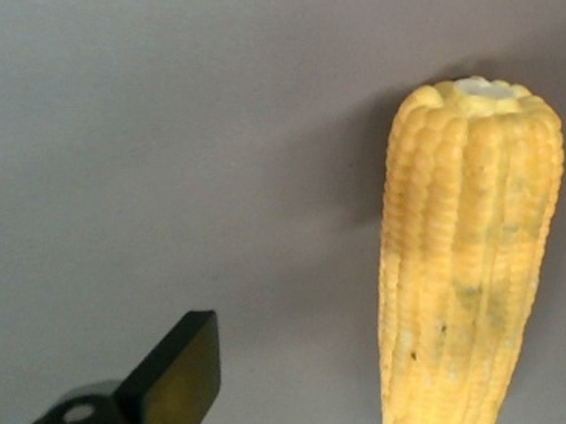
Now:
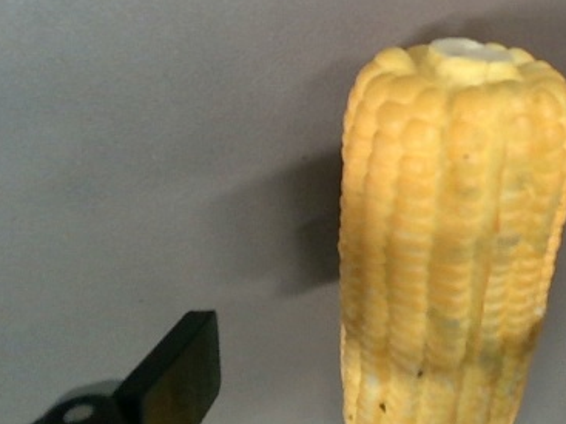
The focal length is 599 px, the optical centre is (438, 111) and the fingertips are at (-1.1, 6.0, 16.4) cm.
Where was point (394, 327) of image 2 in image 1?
[425, 293]
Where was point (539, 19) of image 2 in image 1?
[535, 60]
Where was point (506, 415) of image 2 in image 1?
[508, 363]
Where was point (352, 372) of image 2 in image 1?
[389, 330]
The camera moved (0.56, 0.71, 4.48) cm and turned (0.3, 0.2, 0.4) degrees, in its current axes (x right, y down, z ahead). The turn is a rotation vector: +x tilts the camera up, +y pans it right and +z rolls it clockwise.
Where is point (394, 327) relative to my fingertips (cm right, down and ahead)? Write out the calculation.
In image 1: (425, 293)
Lens distortion: small
Corrected for the turn = (425, 293) rotated by (-0.3, -0.2, -0.4) degrees = (424, 297)
Shift in x = 424 - 394 = 30 px
Pixels from centre = 424 - 438 = -14 px
Depth = (focal length * move right - pixels from centre * move ahead) / shift = (599 * 0.56 - (-14) * 4.48) / 30 = (335.44 - (-62.72)) / 30 = 398.16 / 30 = 13.3 cm
Right of the camera = (x - centre x) * depth / focal length = (394 - 438) * 13.3 / 599 = -1.0 cm
Down from the camera = (y - centre y) * depth / focal length = (327 - 111) * 13.3 / 599 = 4.8 cm
Offset = (right, down, depth) - fingertips = (-1.0, 4.8, 13.3) - (-1.1, 6.0, 16.4) = (0.1, -1.2, -3.1) cm
Would closing now pinch that exact spot? maybe
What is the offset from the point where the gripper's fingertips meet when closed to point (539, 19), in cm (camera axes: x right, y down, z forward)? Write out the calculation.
In image 1: (535, 60)
Lens distortion: small
Corrected for the turn = (535, 60) rotated by (-0.3, -0.2, -0.4) degrees = (532, 63)
Shift in y = 63 - 19 = 44 px
Pixels from centre = 63 - 111 = -48 px
Depth = (focal length * move down - pixels from centre * move ahead) / shift = (599 * 0.71 - (-48) * 4.48) / 44 = (425.29 - (-215.04)) / 44 = 640.33 / 44 = 14.6 cm
Right of the camera = (x - centre x) * depth / focal length = (539 - 438) * 14.6 / 599 = 2.5 cm
Down from the camera = (y - centre y) * depth / focal length = (19 - 111) * 14.6 / 599 = -2.2 cm
Offset = (right, down, depth) - fingertips = (2.5, -2.2, 14.6) - (-1.1, 6.0, 16.4) = (3.6, -8.2, -1.8) cm
Would closing now pinch that exact spot? no
